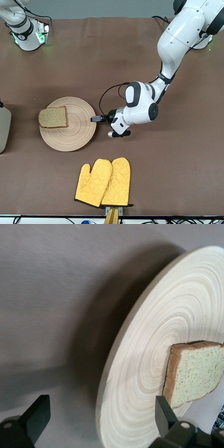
i need the depth for the toast at (196, 373)
1. 27.8 cm
2. 50.6 cm
3. 92.1 cm
1
How far is the point at (215, 304) away from the toast at (196, 373)?
1. 11.5 cm
2. 50.5 cm
3. 24.1 cm
1
Estimate the distance between the camera and the point at (100, 436).
1. 36.5 cm
2. 17.0 cm
2
Could you check if the point at (223, 433) is closer to the camera than 20 cm?
1. Yes
2. No
1
What's the length of the vector from the point at (169, 380) to the point at (127, 424)?
1. 1.8 cm
2. 8.5 cm
3. 3.9 cm
4. 0.8 cm
2
